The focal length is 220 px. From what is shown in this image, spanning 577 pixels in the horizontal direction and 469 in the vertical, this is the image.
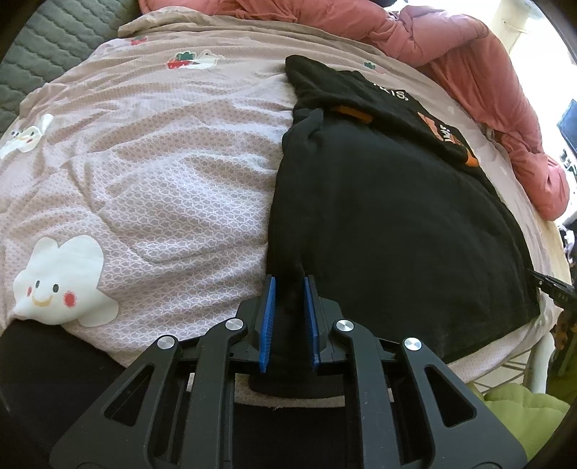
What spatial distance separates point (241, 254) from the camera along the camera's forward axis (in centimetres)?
11.4

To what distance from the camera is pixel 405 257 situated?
136 millimetres

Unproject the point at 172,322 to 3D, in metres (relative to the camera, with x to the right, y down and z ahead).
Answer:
(-0.056, 0.045, 0.091)

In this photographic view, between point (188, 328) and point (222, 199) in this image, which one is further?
point (222, 199)

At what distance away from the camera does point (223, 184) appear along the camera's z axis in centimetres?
12.7

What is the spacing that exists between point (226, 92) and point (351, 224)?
0.209m

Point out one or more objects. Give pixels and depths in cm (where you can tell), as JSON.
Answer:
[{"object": "black T-shirt", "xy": [390, 224], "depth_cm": 14.4}, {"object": "pink quilt", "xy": [468, 65]}, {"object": "pink patterned bed cover", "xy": [162, 173], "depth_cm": 11.1}]

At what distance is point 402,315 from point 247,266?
9.8 centimetres

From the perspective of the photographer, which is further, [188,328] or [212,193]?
[212,193]

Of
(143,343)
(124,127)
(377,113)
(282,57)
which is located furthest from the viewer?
(282,57)

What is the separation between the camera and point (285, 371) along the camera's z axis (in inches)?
3.75

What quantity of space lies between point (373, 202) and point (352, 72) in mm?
344

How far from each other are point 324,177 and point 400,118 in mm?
188

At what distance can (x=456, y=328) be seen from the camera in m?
0.117

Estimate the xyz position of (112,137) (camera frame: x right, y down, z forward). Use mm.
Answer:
(-151, -80, 135)

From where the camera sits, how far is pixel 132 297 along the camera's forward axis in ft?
0.282

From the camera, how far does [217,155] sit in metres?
0.136

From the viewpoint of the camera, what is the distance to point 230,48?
0.293 metres
